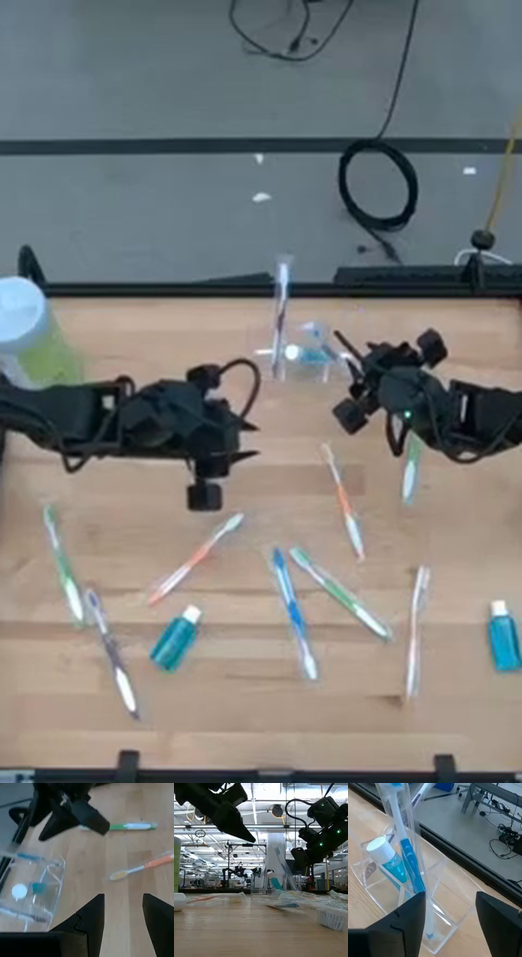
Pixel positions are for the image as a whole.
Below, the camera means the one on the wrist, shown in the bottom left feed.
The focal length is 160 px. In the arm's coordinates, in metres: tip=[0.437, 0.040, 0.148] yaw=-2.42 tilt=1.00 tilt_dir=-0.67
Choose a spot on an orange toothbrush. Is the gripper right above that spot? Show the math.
Orange toothbrush: pixel (160, 858)
Where the gripper would land: (143, 943)
Offset right in the picture: about 0.051 m
Offset up in the picture: about 0.141 m
Picture right, in the arm's axes = (cos(yaw), sin(yaw)) = (cos(-2.42), sin(-2.42)) = (-0.751, -0.661)
Picture up, in the arm's axes = (-sin(yaw), cos(yaw)) = (0.661, -0.751)
Move = offset right * picture right + offset up * picture up = 0.051 * (-0.751, -0.661) + 0.141 * (0.661, -0.751) = (0.055, -0.140) m
Target = tip + move = (0.437, 0.040) + (0.055, -0.140) = (0.492, -0.100) m
Distance to move = sqrt(0.055^2 + (-0.140)^2) = 0.150 m
Lined up (within 0.02 m)? 0.150 >= 0.02, so no
